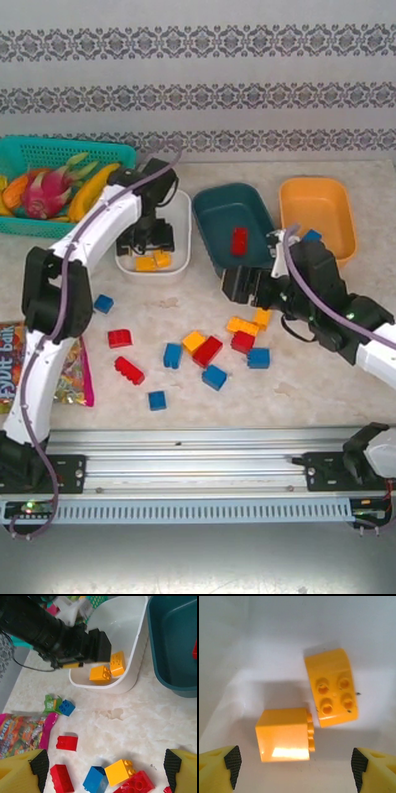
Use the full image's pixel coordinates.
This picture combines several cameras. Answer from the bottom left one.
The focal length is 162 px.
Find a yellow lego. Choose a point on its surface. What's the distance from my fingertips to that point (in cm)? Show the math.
Where the fingertips would meet: pixel (107, 757), depth: about 9.3 cm
Yellow lego: pixel (118, 771), depth: about 27.1 cm
Ahead = object depth - fingertip depth = 27.1 - 9.3 = 17.8 cm
Right of the fingertips: about 2.0 cm
Down from the fingertips: about 9.2 cm
Straight-line distance = sqrt(ahead^2 + right^2 + down^2) = sqrt(17.8^2 + 2.0^2 + 9.2^2) = 20.1 cm
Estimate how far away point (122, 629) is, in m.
0.436
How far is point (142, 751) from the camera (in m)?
0.294
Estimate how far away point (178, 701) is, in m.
0.292
